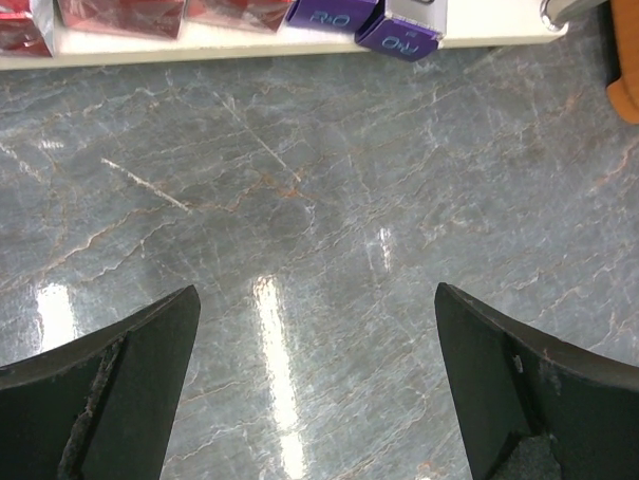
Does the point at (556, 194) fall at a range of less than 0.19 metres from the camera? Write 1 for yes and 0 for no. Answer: 0
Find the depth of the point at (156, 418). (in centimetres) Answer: 11.2 centimetres
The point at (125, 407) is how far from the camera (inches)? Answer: 3.7 inches
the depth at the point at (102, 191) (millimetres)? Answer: 277 millimetres
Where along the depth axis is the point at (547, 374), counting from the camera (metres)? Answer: 0.074 metres
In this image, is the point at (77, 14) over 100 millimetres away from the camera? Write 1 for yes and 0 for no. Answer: 1
